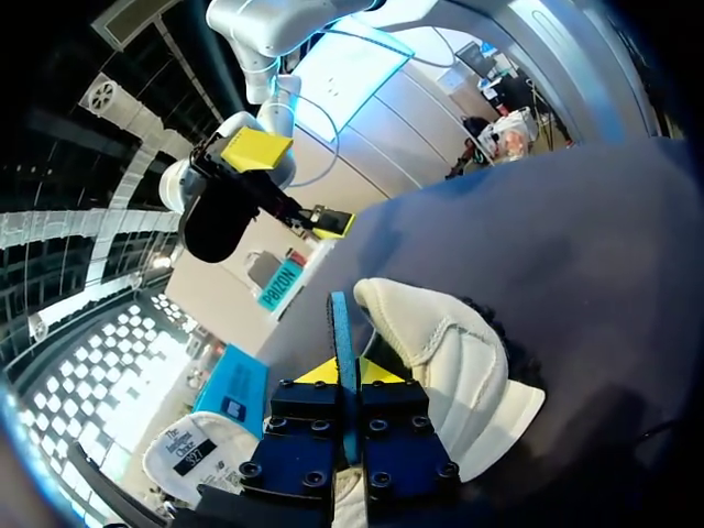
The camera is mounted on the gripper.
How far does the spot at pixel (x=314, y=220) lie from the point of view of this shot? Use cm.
Seen from the camera, the spot at pixel (x=314, y=220) lies at a depth of 20.6 centimeters.
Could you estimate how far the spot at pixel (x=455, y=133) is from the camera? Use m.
The distance from the camera to the spot at pixel (x=455, y=133) is 2.105 meters.
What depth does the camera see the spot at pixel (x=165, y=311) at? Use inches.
Looking through the camera, the spot at pixel (x=165, y=311) is about 183.2 inches away.
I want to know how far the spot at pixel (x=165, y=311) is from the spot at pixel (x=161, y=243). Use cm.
Taking depth into account, the spot at pixel (x=165, y=311) and the spot at pixel (x=161, y=243) are 196.2 centimeters apart.
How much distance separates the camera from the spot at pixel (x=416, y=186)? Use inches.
In camera coordinates, the spot at pixel (x=416, y=186) has a depth of 84.0 inches.
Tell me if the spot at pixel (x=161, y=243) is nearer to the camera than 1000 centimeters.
Yep
